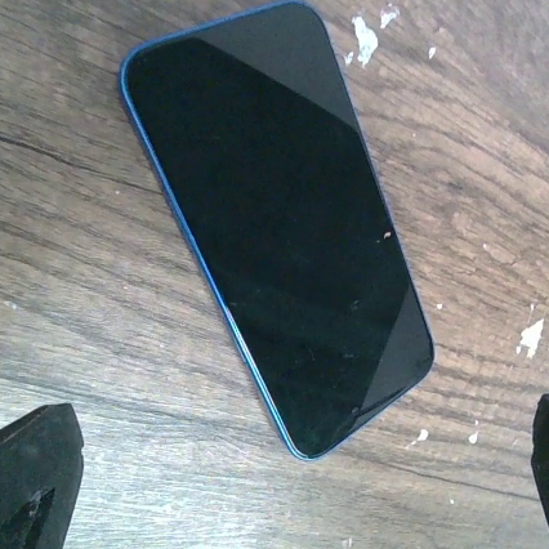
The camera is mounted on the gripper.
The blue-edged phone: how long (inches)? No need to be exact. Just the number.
6
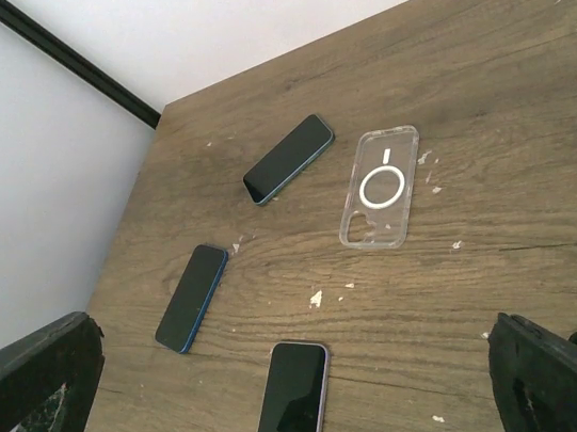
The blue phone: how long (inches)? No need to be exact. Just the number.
6
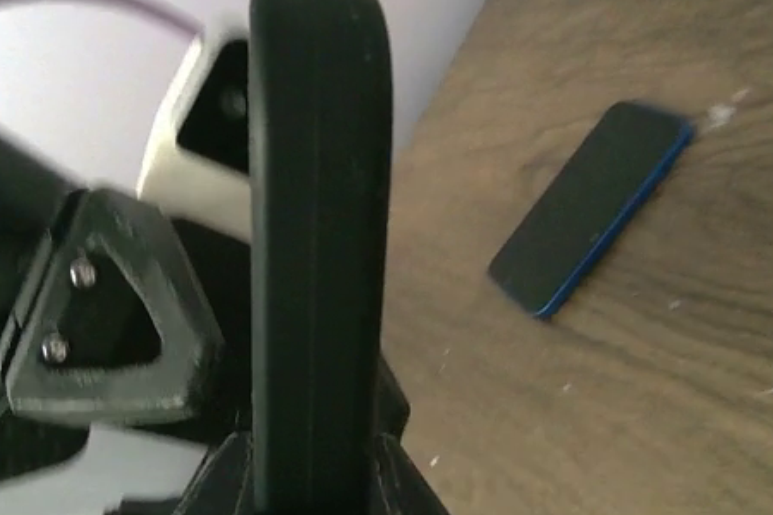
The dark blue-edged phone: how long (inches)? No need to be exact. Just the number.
6
